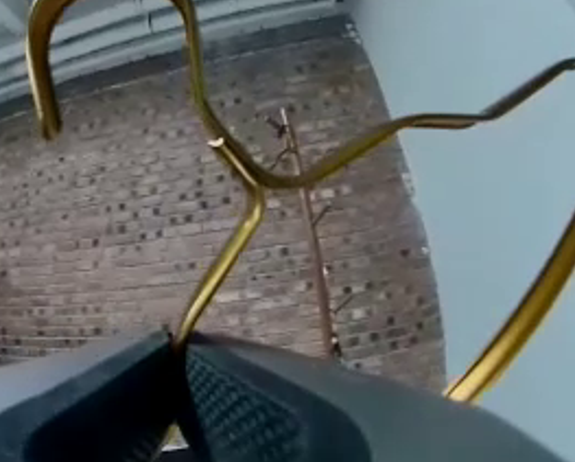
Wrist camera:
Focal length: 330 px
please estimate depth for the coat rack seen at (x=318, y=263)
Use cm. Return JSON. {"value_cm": 104.6}
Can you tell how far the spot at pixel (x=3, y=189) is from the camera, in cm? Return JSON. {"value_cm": 146.7}
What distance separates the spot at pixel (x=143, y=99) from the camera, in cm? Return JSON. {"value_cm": 161.2}
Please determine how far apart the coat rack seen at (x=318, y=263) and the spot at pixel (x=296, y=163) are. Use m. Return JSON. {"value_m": 0.326}
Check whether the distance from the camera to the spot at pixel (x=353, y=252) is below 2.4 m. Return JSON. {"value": true}
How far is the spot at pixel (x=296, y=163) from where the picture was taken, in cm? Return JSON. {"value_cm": 108.8}
